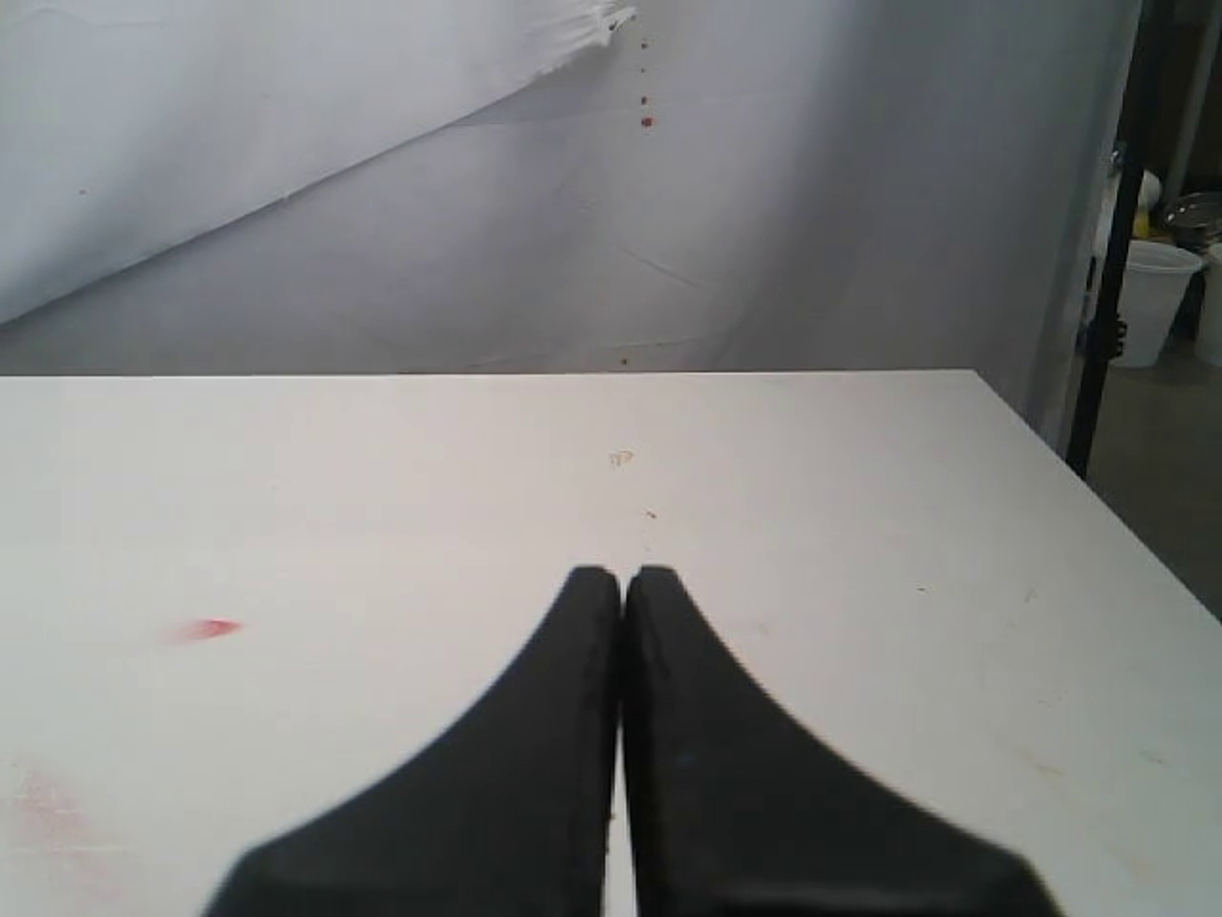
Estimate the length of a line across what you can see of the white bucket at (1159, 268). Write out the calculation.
True size ≈ 36.4 cm
Edges: (1143, 365), (1167, 245)
Size in pixels = √((1167 − 1143)² + (365 − 245)²) = 122 px
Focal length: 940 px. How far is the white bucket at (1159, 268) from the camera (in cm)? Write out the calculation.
Depth = focal length × true size ÷ size in pixels = 940 × 36.4 ÷ 122 = 280.5 cm
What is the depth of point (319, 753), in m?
0.374
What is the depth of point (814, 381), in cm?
70.2
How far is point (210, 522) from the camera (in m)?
0.519
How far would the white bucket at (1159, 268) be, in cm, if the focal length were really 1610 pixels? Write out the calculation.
Depth = focal length × true size ÷ size in pixels = 1610 × 36.4 ÷ 122 = 480.4 cm
